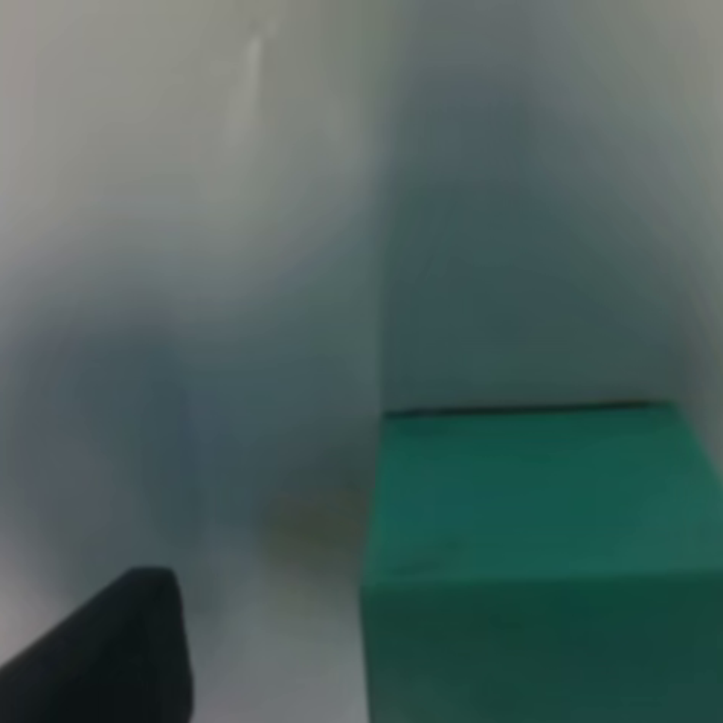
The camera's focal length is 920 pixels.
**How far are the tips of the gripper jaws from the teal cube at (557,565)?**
3.2 cm from the fingertips.

